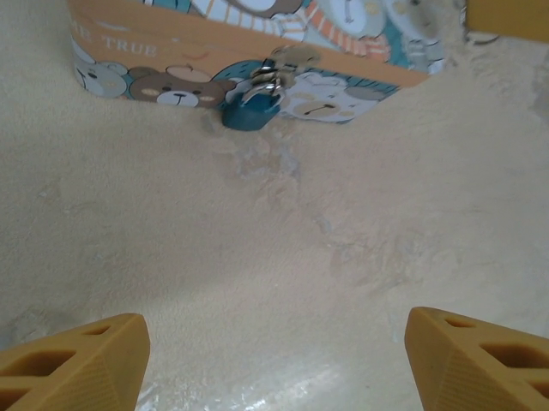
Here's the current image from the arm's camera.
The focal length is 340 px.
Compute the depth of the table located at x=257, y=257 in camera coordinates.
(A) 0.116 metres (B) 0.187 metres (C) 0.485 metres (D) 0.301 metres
(B) 0.187 metres
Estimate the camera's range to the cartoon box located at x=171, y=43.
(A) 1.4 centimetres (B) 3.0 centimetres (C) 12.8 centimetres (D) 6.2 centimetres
(C) 12.8 centimetres
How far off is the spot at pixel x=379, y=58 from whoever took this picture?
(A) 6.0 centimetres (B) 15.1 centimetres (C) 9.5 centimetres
(B) 15.1 centimetres
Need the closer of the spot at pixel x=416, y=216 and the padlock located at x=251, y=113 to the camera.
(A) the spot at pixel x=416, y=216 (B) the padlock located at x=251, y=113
(B) the padlock located at x=251, y=113
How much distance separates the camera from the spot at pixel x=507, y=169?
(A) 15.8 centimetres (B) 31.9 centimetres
(B) 31.9 centimetres
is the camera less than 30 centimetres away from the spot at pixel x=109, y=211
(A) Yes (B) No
(A) Yes
